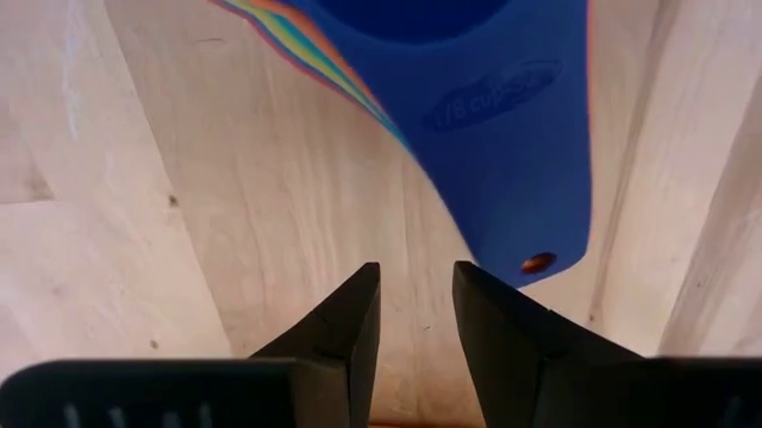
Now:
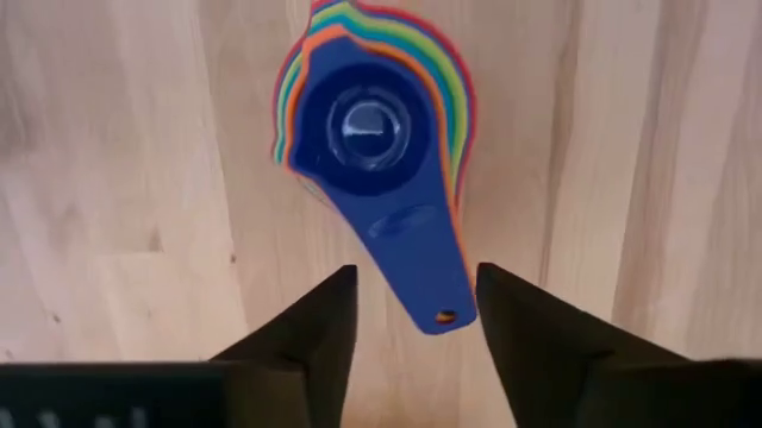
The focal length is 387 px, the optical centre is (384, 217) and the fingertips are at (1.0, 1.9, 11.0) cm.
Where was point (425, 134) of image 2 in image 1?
out of view
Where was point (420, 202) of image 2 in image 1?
[534, 58]
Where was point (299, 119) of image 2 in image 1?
out of view
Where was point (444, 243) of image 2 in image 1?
[564, 140]
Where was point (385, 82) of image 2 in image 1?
out of view
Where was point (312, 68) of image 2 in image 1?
out of view
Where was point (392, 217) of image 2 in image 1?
[470, 93]
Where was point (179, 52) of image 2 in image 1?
out of view
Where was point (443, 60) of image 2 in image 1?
out of view
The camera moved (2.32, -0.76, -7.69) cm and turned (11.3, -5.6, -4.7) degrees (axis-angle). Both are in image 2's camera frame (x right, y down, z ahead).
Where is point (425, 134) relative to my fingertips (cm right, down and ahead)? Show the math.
Same point in image 1: out of view, so can't triangulate
Estimated depth ~ 14.5 cm
Right of the camera = (x - centre x) * depth / focal length = (425 - 384) * 14.5 / 387 = 1.5 cm
Down from the camera = (y - centre y) * depth / focal length = (134 - 217) * 14.5 / 387 = -3.1 cm
Offset = (right, down, depth) - fingertips = (1.5, -3.1, 14.5) - (1.0, 1.9, 11.0) = (0.5, -5.0, 3.5) cm
Is that point where the fingertips would close? no
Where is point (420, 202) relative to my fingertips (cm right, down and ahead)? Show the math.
Same point in image 1: (534, 58)
Lens distortion: small
With the camera's turn undone = (534, 58) rotated by (-11.3, 5.6, 4.7) degrees = (579, 150)
Parallax in x = 579 - 420 = 159 px
Pixels from centre = 579 - 384 = 195 px
Depth = (focal length * move right - pixels from centre * move ahead) / parallax = (387 * 2.32 - 195 * (-7.69)) / 159 = (897.84 - (-1499.55)) / 159 = 2397.39 / 159 = 15.1 cm
Right of the camera = (x - centre x) * depth / focal length = (420 - 384) * 15.1 / 387 = 1.4 cm
Down from the camera = (y - centre y) * depth / focal length = (202 - 217) * 15.1 / 387 = -0.6 cm
Offset = (right, down, depth) - fingertips = (1.4, -0.6, 15.1) - (1.0, 1.9, 11.0) = (0.4, -2.5, 4.1) cm
Is that point where the fingertips would close? no
